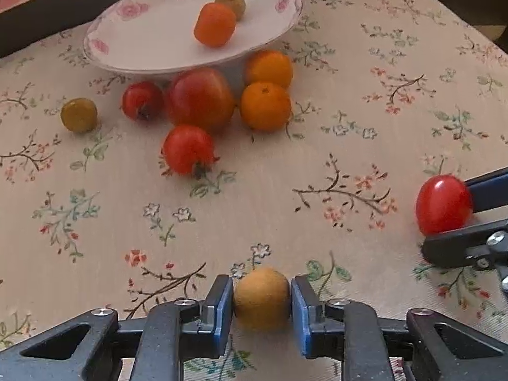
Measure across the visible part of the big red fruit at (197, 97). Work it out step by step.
Physical span ≈ 4.1 cm
Edges: (169, 90), (234, 107)
Span in the image = sqrt((234 - 169)^2 + (107 - 90)^2) = 67 px
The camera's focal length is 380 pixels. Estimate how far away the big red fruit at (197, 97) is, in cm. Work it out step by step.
Depth = focal length * physical span / span in the image = 380 * 4.1 / 67 = 23.3 cm
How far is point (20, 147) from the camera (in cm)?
24.0
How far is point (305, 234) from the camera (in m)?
0.190
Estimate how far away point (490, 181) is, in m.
0.162
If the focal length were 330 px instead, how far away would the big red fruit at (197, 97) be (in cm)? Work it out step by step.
Depth = focal length * physical span / span in the image = 330 * 4.1 / 67 = 20.2 cm
